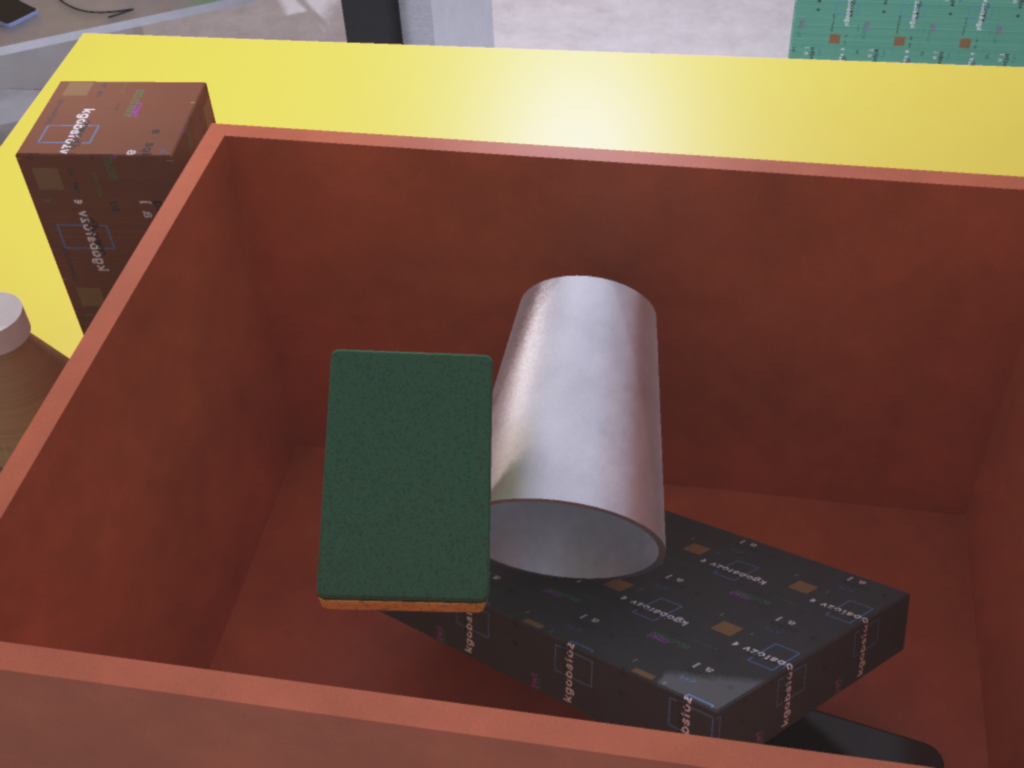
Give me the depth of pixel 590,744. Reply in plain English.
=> 36.9 centimetres.
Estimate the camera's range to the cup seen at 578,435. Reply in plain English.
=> 50.4 centimetres, roughly.
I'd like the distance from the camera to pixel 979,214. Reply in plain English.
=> That's 55.8 centimetres.
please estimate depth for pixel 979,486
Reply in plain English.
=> Somewhere near 66.6 centimetres.
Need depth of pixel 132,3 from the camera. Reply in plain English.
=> Roughly 233.8 centimetres.
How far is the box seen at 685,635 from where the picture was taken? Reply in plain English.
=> It's 51.5 centimetres away.
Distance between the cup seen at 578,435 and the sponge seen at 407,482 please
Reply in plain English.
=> ~7.4 centimetres
